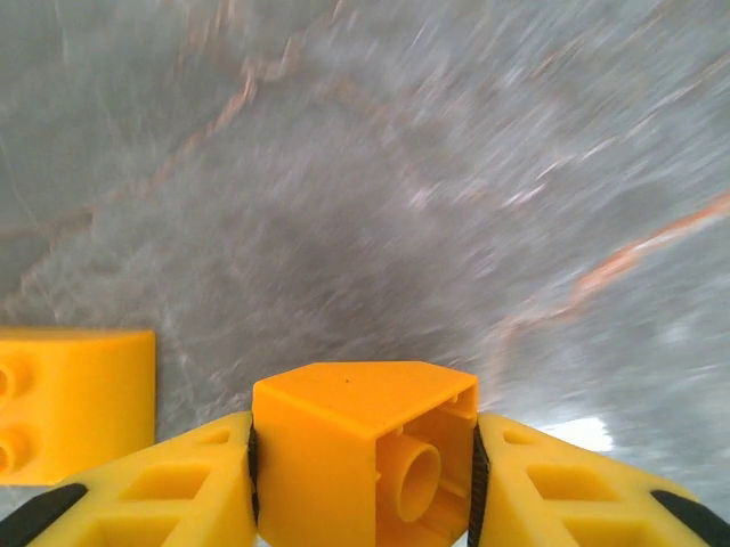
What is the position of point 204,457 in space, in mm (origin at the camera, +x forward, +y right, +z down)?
(72, -25, 29)

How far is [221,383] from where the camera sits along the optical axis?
117mm

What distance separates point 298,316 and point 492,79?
0.262ft

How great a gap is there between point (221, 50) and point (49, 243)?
0.066m

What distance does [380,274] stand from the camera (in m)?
0.117

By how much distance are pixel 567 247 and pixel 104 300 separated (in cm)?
12.2

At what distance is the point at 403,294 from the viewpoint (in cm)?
11.8

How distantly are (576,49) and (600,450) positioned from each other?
0.108m

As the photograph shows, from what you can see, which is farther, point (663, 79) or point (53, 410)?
point (663, 79)

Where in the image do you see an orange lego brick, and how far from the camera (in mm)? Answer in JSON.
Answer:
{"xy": [332, 467], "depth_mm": 73}

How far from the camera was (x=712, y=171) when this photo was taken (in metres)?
0.119

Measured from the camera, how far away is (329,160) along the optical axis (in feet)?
0.379

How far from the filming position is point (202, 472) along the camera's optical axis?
68mm

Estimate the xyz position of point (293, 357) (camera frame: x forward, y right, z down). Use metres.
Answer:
(0.117, -0.017, 0.022)

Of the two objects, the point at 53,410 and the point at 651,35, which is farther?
the point at 651,35

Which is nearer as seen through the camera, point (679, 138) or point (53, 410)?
point (53, 410)

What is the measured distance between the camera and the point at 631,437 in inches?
4.78

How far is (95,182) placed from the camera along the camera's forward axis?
0.113m
